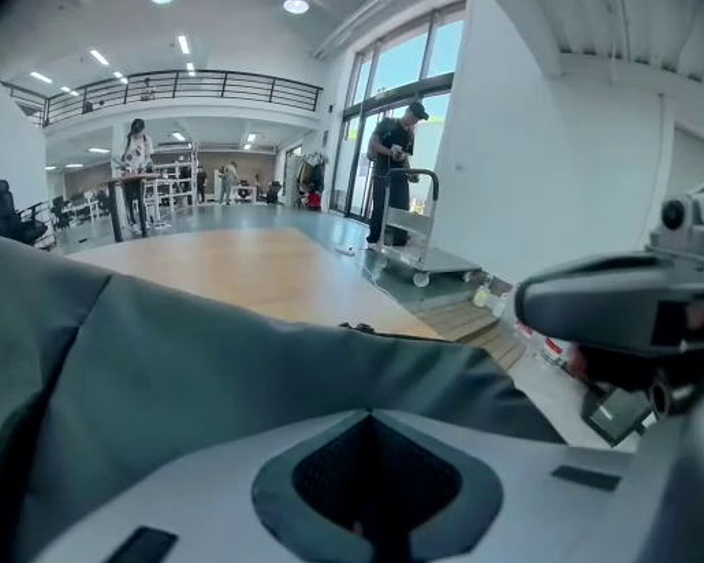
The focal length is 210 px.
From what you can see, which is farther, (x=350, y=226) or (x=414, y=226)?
(x=350, y=226)

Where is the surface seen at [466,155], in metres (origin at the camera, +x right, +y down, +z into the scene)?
(1.298, -1.518, 2.043)

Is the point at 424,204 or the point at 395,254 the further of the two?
the point at 424,204

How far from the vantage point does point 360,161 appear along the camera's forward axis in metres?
4.27

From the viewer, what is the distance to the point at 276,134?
18.274 feet

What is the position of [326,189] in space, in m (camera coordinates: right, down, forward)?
(-0.681, -2.388, 5.173)

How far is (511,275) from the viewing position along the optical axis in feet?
5.68

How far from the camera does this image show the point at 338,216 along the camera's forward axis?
457.2 centimetres

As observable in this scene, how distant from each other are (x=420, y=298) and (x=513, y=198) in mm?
1481

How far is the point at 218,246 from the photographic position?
47.5 cm

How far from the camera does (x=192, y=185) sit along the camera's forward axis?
466.0 cm

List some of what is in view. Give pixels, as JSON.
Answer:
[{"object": "person", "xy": [395, 175]}]

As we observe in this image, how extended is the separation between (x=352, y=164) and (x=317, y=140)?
1648mm

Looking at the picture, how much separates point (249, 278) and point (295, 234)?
1.024 feet

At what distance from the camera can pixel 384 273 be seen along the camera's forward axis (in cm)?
179.3

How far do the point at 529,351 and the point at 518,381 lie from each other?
1.619 ft

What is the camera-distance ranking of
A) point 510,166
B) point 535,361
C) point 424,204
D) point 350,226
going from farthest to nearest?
point 350,226, point 424,204, point 510,166, point 535,361

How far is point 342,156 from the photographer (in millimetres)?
4822
